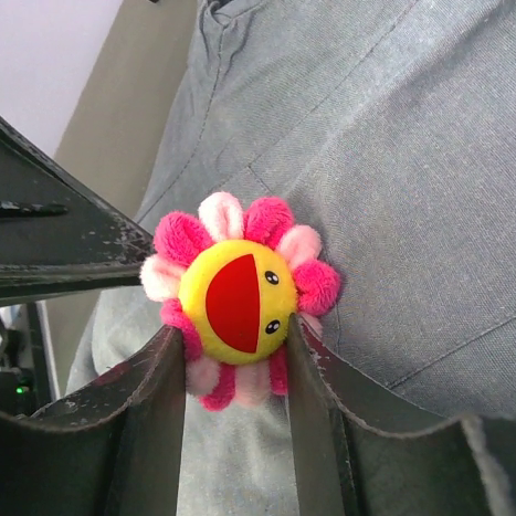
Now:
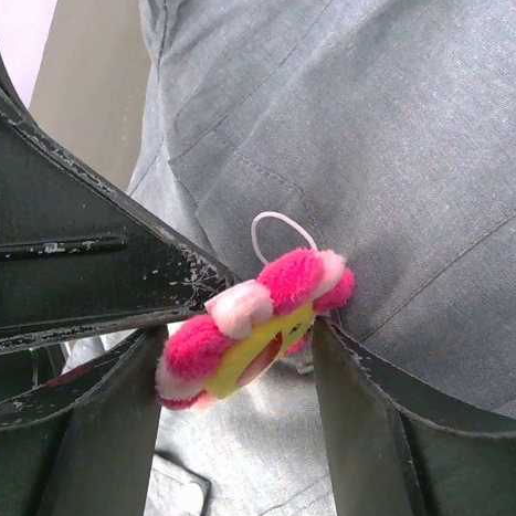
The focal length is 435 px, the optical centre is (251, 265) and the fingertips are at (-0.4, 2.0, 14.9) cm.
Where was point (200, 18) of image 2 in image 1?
[249, 66]
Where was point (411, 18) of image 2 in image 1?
[448, 90]
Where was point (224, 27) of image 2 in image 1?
[269, 75]
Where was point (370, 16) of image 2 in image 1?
[399, 84]
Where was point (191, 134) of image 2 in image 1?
[230, 169]
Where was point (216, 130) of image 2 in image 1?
[250, 167]
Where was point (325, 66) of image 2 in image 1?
[359, 130]
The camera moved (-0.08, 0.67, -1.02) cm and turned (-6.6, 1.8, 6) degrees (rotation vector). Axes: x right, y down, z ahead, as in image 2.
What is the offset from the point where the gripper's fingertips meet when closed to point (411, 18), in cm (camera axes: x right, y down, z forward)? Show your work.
In image 1: (448, 90)
Lens distortion: small
Without the rotation = (448, 90) rotated by (6.6, -1.8, -6) degrees = (420, 11)
Parallax in x = 420 - 411 = 9 px, too small to triangulate
Depth by eye ≈ 13.2 cm
Right of the camera = (x - centre x) × depth / focal length = (411 - 251) × 13.2 / 435 = 4.9 cm
Down from the camera = (y - centre y) × depth / focal length = (18 - 265) × 13.2 / 435 = -7.5 cm
Offset = (right, down, depth) - fingertips = (4.9, -7.5, 13.2) - (-0.4, 2.0, 14.9) = (5.3, -9.5, -1.7) cm
Is that point where the fingertips would close? no
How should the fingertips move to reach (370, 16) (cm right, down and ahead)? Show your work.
In image 1: (399, 84)
Lens distortion: small
Without the rotation = (399, 84) rotated by (6.6, -1.8, -6) degrees = (369, 9)
Parallax in y = 9 - 16 = -7 px, too small to triangulate
Depth by eye ≈ 14.3 cm
Right of the camera = (x - centre x) × depth / focal length = (370 - 251) × 14.3 / 435 = 3.9 cm
Down from the camera = (y - centre y) × depth / focal length = (16 - 265) × 14.3 / 435 = -8.2 cm
Offset = (right, down, depth) - fingertips = (3.9, -8.2, 14.3) - (-0.4, 2.0, 14.9) = (4.3, -10.2, -0.6) cm
Is that point where the fingertips would close? no
